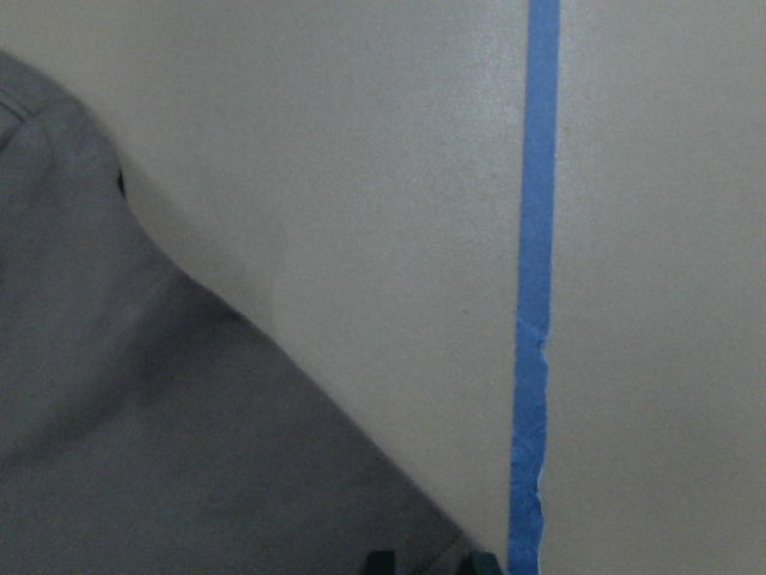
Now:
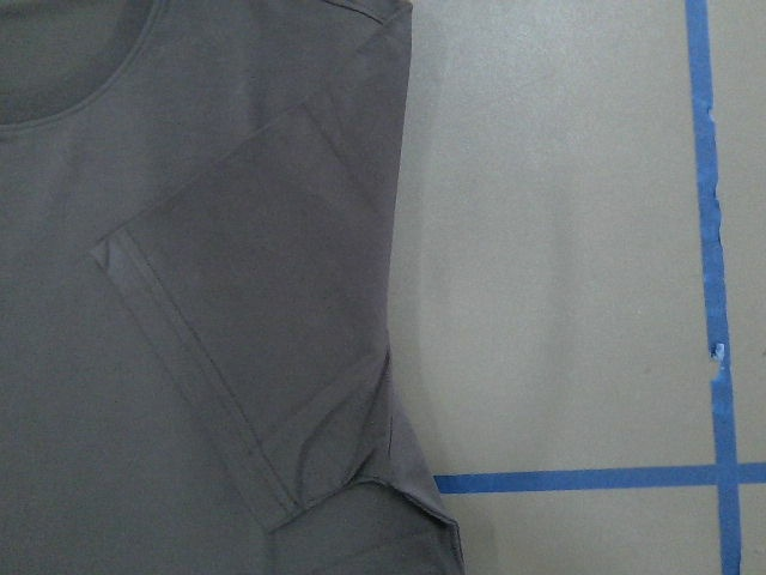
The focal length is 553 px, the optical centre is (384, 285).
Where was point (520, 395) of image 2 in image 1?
out of view
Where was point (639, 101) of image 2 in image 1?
[435, 316]
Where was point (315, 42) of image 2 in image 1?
out of view
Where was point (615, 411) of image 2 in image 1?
out of view
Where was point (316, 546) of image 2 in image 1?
out of view
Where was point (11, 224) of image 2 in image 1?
out of view
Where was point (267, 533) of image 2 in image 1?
out of view
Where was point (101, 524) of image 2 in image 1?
out of view
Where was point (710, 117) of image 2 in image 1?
[541, 360]
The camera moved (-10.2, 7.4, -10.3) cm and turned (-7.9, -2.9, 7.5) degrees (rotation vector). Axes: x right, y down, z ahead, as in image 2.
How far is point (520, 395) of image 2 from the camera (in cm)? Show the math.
Same point in image 1: out of view, so can't triangulate
Depth by eye ≈ 27.7 cm
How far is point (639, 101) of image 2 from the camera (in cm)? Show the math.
Same point in image 1: (435, 316)
Lens distortion: small
Without the rotation = (435, 316) rotated by (7.9, 2.9, -7.5) degrees = (462, 231)
Disparity in x = 462 - 639 = -177 px
Pixels from centre = 462 - 384 = 78 px
Depth = (focal length × move right - pixels from centre × move ahead) / disparity = (553 × (-10.2) - 78 × (-10.3)) / (-177) = (-5640.6 - (-803.4)) / (-177) = -4837.2 / (-177) = 27.3 cm
